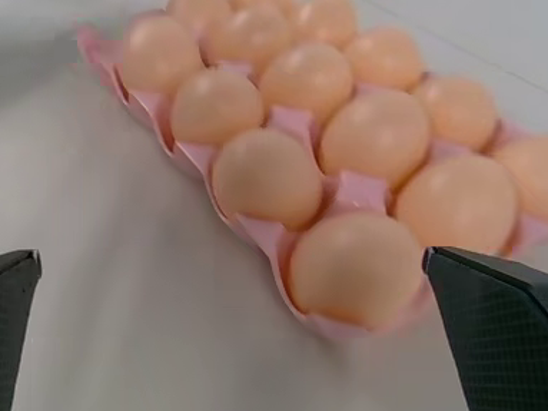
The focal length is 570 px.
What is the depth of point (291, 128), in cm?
22.8
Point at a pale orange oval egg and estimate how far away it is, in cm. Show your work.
Pixel: (355, 262)
Edge pixels: (343, 321), (370, 214)
Span in the image = √((370 - 343)² + (321 - 214)²) = 110 px
Physical span ≈ 3.5 cm
Distance = focal length × physical span / span in the image = 570 × 3.5 / 110 = 18.1 cm
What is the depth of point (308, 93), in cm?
23.6
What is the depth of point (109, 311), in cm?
21.0
